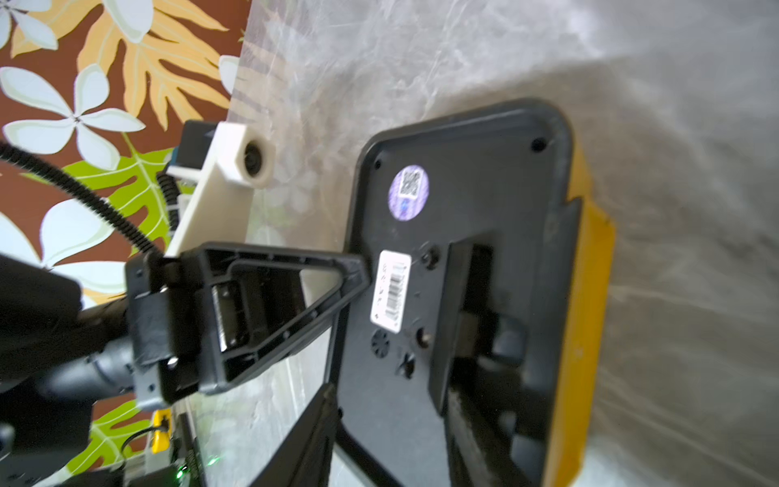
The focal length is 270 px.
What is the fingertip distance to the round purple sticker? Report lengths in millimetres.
about 80 millimeters

